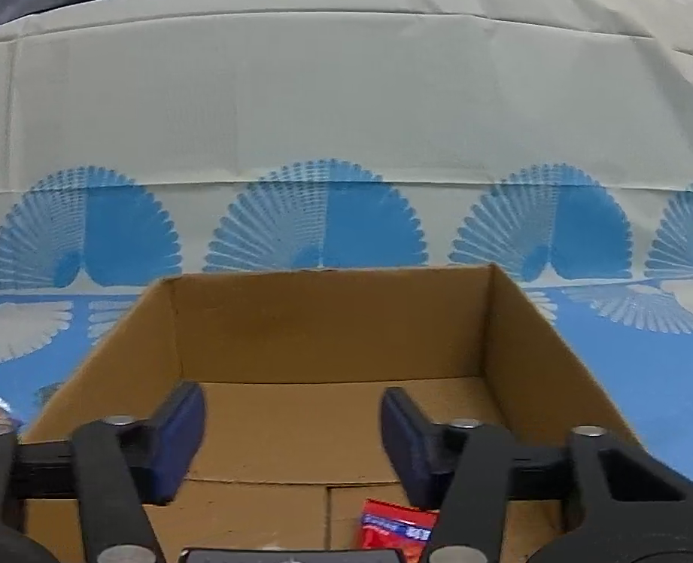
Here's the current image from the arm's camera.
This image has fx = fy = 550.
the spot at (250, 523) depth estimate	32.0 centimetres.
camera depth of the spot at (688, 30)	67.8 centimetres.
viewer distance to the spot at (548, 300)	67.1 centimetres.
the spot at (598, 226) depth estimate	70.2 centimetres.
